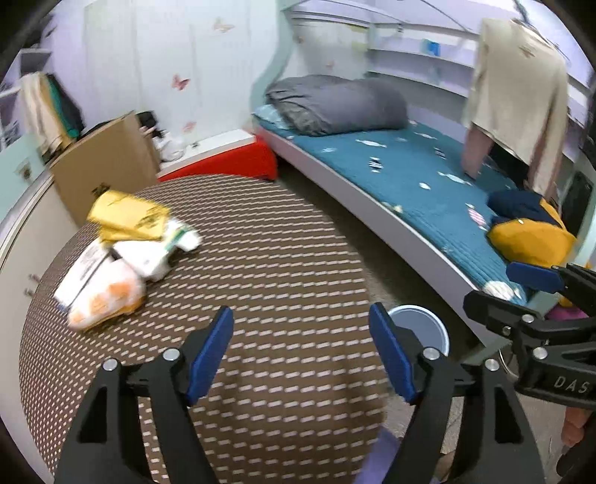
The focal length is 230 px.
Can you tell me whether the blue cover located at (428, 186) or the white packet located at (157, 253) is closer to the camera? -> white packet
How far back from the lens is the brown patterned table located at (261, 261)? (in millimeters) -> 234
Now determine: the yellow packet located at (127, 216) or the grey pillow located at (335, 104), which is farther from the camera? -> grey pillow
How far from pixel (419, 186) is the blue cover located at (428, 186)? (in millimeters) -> 50
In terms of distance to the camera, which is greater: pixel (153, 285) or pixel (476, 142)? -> pixel (476, 142)
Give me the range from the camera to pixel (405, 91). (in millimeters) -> 1489
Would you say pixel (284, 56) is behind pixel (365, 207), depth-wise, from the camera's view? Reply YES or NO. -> YES.
